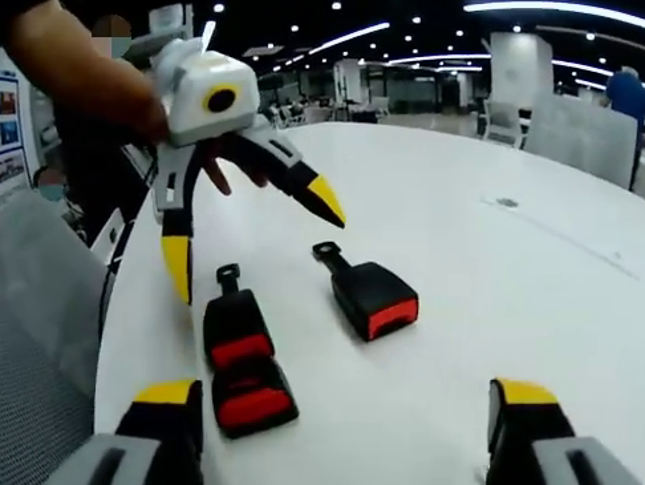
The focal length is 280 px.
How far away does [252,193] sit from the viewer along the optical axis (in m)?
0.554

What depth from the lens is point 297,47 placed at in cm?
546.3

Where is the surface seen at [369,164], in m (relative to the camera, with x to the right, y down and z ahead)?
(0.113, -0.191, 0.658)

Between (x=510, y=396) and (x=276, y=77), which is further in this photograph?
(x=276, y=77)

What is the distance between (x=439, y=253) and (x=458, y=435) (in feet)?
0.676

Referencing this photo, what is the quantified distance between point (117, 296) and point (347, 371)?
0.307 m

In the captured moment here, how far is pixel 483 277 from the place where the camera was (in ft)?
0.812

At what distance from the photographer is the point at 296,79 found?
19.375 feet

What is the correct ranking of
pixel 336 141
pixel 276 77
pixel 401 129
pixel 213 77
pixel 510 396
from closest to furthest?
pixel 510 396
pixel 213 77
pixel 336 141
pixel 401 129
pixel 276 77

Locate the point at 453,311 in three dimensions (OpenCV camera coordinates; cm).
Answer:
(11.1, 5.8, 21.5)

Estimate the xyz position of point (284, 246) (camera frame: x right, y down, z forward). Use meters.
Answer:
(-0.047, 0.005, 0.346)

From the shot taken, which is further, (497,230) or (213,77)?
(497,230)

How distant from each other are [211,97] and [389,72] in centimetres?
664.4

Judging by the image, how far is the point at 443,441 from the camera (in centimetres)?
12.2

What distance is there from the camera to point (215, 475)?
116 mm

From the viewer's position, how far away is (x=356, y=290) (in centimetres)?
21.5

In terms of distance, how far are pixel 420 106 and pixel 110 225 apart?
6.352 metres

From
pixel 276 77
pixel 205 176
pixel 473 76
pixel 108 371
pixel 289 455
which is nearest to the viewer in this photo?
pixel 289 455

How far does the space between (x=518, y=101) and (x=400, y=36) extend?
299.5cm

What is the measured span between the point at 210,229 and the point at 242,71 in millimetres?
296

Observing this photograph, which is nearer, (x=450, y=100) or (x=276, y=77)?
(x=450, y=100)

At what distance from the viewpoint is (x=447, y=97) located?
511.8cm

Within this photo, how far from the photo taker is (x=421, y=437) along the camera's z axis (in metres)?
0.128
